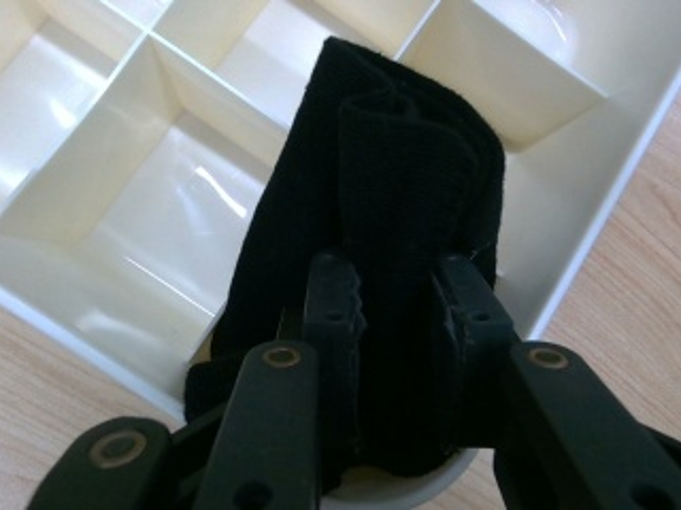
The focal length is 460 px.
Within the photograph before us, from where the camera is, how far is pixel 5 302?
0.083 metres

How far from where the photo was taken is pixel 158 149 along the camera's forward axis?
0.164m

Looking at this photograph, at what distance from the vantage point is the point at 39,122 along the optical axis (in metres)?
0.160

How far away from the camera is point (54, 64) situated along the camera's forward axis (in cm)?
16.2

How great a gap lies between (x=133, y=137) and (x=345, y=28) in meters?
0.089

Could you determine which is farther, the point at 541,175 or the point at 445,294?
the point at 541,175

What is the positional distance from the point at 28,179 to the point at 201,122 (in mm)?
66

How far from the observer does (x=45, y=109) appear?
0.527 ft

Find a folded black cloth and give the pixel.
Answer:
(388,202)

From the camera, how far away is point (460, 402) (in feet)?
0.239

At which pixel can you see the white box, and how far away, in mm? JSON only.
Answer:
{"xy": [582, 228], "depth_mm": 102}

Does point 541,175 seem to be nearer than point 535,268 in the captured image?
No

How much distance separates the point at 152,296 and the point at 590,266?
0.166 metres

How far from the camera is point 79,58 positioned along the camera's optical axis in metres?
0.163

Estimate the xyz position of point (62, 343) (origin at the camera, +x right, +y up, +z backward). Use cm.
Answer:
(-5.0, -1.6, -8.4)

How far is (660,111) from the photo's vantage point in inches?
4.11

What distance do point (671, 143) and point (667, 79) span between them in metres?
0.105

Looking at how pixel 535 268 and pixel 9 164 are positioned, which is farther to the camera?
pixel 9 164

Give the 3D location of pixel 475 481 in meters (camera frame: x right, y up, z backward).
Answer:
(0.050, -0.084, -0.169)
